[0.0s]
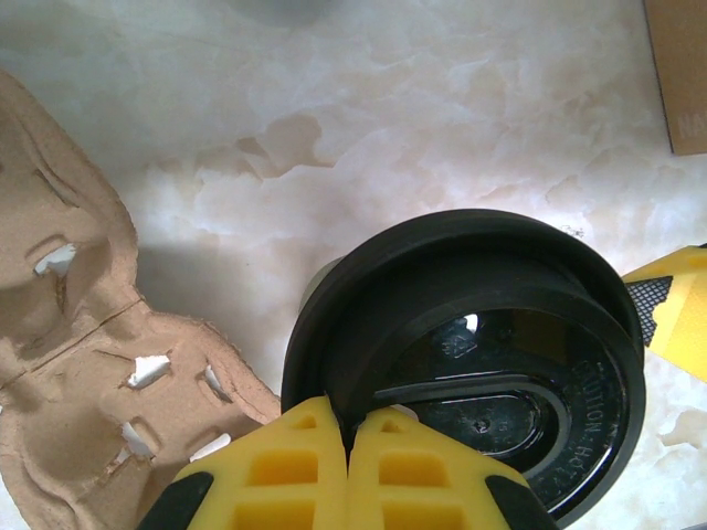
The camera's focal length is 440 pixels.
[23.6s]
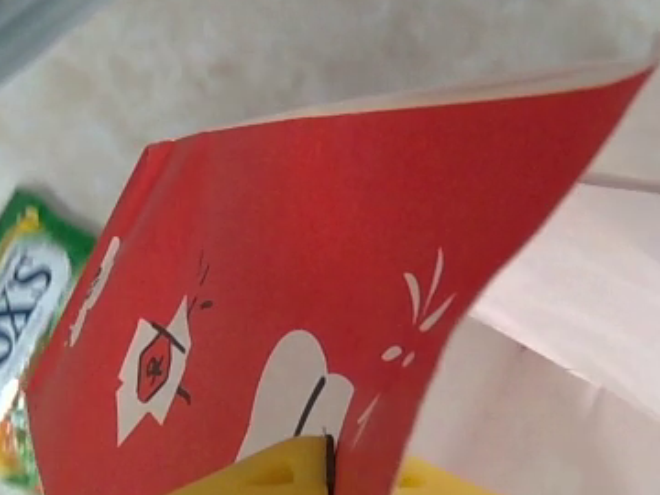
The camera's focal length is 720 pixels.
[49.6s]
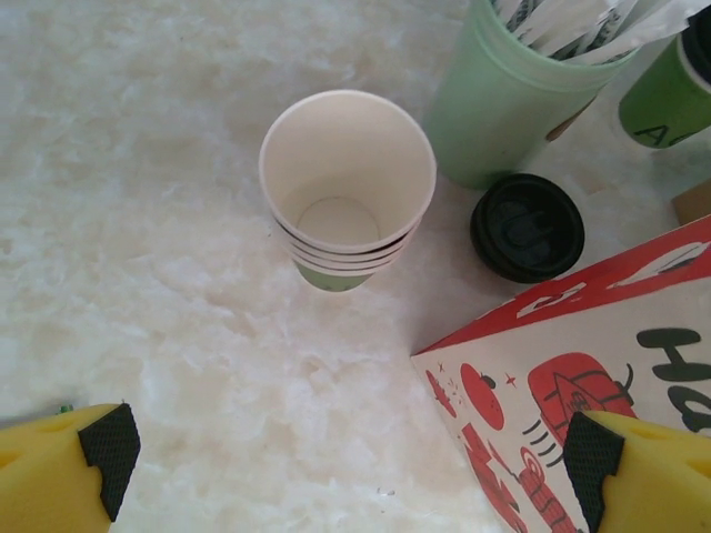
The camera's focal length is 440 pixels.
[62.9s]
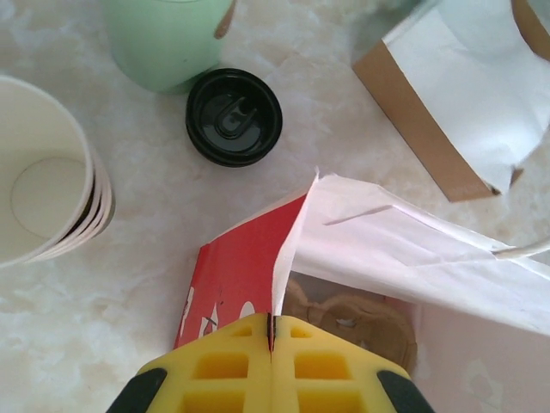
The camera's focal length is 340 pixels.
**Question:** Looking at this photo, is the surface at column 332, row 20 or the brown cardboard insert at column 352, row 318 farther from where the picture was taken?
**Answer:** The surface at column 332, row 20.

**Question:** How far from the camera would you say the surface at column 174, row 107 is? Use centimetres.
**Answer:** 32.8 cm.

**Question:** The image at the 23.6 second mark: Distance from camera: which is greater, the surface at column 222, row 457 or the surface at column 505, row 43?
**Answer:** The surface at column 505, row 43.

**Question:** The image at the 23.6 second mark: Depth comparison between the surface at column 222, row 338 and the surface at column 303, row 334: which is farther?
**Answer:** The surface at column 222, row 338.

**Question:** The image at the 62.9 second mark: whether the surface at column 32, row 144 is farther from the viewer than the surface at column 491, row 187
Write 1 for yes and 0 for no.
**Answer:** 0

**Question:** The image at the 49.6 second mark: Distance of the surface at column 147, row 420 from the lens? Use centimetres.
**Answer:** 32.3 cm.

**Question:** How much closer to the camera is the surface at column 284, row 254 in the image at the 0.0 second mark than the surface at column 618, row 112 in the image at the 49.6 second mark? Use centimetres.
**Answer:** 20.0 cm.

